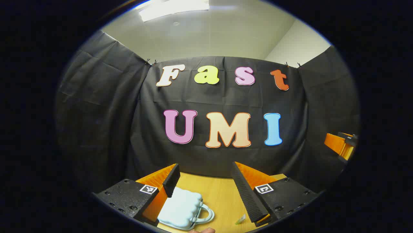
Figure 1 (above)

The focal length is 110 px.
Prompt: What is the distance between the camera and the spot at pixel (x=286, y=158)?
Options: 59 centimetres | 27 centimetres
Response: 59 centimetres

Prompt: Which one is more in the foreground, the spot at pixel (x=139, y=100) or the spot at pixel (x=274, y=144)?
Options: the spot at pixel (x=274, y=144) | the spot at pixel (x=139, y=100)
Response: the spot at pixel (x=274, y=144)

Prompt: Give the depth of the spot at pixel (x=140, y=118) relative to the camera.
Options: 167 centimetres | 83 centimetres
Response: 83 centimetres

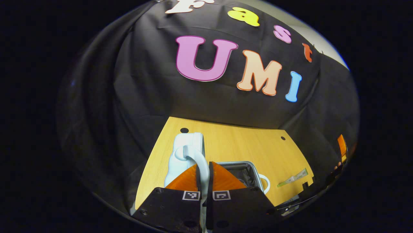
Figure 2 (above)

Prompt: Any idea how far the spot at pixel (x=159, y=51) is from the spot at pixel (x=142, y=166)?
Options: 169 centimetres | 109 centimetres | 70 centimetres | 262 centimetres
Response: 109 centimetres

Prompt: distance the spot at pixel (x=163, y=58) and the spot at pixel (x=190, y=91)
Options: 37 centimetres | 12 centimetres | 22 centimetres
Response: 22 centimetres

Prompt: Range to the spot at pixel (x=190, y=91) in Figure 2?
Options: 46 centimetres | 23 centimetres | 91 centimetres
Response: 46 centimetres

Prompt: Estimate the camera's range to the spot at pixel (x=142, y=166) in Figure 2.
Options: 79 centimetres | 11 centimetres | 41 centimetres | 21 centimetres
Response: 79 centimetres

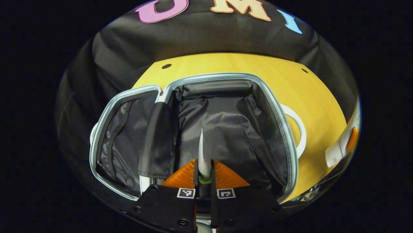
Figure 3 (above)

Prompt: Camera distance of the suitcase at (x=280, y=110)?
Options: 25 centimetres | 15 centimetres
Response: 15 centimetres

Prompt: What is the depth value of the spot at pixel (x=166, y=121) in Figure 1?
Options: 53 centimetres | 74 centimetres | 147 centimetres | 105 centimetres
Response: 74 centimetres

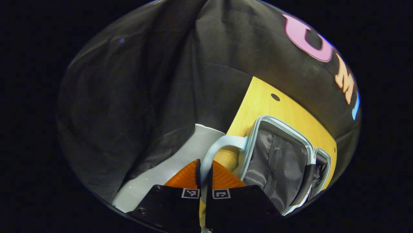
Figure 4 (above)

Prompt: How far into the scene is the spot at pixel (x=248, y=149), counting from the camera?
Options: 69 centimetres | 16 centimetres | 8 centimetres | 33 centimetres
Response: 16 centimetres

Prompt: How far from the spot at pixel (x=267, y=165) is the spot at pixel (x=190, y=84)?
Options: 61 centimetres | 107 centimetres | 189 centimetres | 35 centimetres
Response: 61 centimetres

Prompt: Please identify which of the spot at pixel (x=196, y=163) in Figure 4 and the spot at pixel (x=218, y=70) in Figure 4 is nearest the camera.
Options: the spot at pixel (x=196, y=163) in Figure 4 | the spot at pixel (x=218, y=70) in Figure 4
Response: the spot at pixel (x=196, y=163) in Figure 4

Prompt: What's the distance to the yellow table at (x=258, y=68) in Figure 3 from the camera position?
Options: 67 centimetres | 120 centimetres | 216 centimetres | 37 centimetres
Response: 37 centimetres

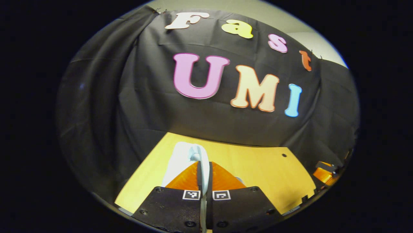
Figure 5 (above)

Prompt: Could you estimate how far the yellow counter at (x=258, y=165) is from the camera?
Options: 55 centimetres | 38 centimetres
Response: 55 centimetres

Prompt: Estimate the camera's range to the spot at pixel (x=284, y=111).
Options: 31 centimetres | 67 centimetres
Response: 67 centimetres

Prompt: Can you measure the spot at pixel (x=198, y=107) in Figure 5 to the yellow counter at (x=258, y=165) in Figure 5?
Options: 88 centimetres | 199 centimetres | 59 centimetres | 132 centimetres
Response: 59 centimetres

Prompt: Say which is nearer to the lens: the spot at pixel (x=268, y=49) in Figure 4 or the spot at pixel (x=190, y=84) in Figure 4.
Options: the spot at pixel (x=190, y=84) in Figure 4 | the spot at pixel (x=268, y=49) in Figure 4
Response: the spot at pixel (x=268, y=49) in Figure 4

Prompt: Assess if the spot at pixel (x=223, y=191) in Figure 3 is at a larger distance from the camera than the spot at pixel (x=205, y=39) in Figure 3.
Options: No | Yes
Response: No

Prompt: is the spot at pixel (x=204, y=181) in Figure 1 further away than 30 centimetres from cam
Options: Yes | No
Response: Yes

